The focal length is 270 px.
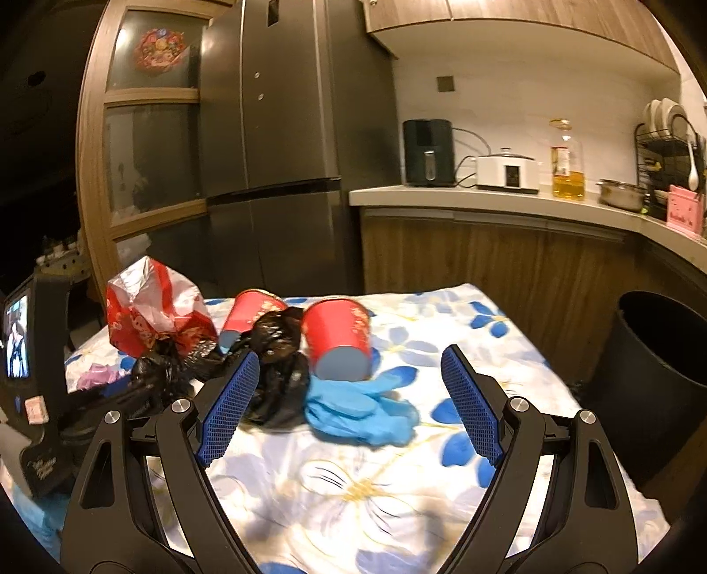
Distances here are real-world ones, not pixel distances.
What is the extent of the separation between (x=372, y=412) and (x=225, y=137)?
3.642ft

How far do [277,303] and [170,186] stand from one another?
3.743 feet

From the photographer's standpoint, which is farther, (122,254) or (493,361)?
(122,254)

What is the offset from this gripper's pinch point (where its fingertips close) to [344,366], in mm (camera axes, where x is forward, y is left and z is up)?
(99, 6, -39)

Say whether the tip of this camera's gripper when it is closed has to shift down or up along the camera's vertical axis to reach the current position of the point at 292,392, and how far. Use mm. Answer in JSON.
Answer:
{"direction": "down", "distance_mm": 49}

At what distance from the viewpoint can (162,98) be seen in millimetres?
779

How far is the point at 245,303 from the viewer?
1.006 ft

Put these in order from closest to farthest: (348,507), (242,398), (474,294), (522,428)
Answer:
(522,428)
(242,398)
(348,507)
(474,294)

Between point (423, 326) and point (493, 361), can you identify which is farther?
point (423, 326)

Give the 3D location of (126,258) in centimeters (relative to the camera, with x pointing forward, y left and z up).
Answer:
(84.5, 95.0, 9.5)

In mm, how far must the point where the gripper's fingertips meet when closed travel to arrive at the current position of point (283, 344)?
88

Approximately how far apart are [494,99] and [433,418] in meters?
1.357

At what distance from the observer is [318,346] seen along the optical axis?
235mm

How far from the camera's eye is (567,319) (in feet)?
2.118

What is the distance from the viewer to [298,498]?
0.445 ft

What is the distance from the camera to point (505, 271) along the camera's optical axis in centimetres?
71.4

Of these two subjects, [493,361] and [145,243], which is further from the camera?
[145,243]

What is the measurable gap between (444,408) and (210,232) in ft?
4.307

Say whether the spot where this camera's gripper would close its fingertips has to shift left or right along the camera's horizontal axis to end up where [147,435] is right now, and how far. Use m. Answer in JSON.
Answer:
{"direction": "left", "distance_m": 0.067}

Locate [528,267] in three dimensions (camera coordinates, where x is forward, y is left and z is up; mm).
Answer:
(673, -528, 40)

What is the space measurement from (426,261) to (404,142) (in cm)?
55.5

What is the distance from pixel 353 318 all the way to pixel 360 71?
39.79 inches

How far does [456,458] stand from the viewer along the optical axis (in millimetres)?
155

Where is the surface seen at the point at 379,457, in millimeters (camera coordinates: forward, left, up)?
(166, -21, -129)

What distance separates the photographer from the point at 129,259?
0.865 m

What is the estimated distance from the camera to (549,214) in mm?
582

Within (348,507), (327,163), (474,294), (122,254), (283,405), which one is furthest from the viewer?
(122,254)
